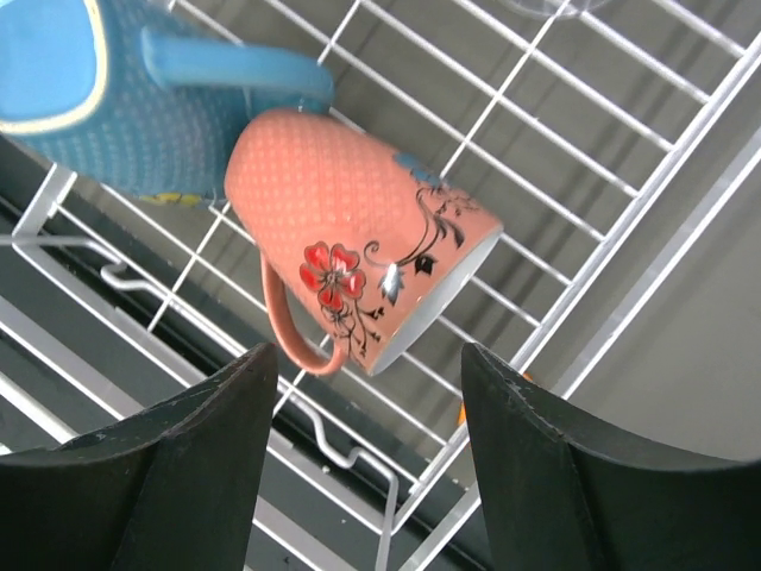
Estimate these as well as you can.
- whats the distance gripper tips -> the blue mug near column 108, row 96
- About 4.4 inches straight-line.
